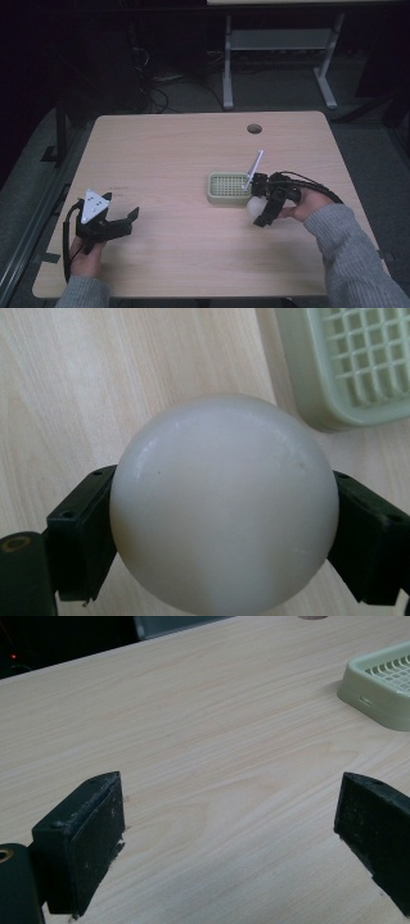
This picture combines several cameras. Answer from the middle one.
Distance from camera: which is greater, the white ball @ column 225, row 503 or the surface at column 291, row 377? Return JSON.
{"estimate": "surface at column 291, row 377"}
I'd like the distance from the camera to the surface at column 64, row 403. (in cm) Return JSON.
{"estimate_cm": 15.9}
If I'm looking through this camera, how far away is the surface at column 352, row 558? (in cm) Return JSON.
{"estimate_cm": 7.6}
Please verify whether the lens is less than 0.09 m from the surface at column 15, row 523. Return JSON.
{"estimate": false}
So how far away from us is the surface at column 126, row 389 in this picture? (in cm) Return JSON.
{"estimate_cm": 15.9}
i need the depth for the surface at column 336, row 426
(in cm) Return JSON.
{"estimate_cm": 13.7}
